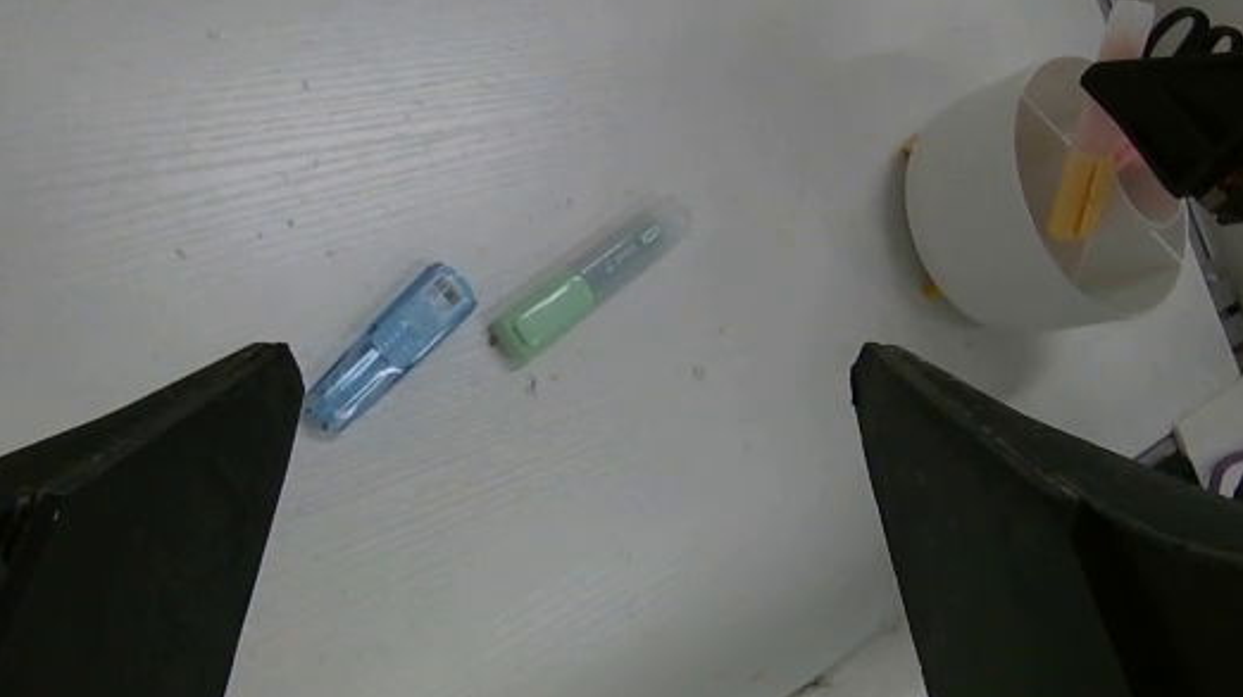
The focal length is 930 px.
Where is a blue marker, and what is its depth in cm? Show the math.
Pixel: (439, 300)
Endpoints: (313, 425), (461, 277)
Span in pixels = sqrt((461 - 313)**2 + (425 - 277)**2) = 209 px
Physical span ~ 8.4 cm
Distance from the camera = focal length * physical span / span in pixels = 930 * 8.4 / 209 = 37.4 cm
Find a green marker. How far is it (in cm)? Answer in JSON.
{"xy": [613, 260], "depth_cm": 44.2}
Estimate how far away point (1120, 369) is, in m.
0.624
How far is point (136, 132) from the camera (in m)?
0.358
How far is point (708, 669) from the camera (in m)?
0.426
